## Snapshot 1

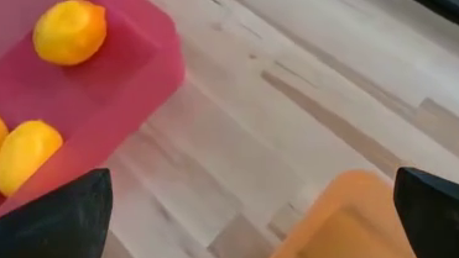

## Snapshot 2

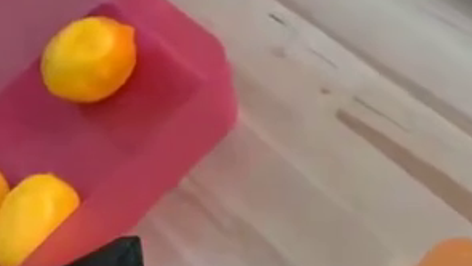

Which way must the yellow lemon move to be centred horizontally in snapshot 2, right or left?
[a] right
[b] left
[a] right
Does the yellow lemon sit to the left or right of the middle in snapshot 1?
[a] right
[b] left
[b] left
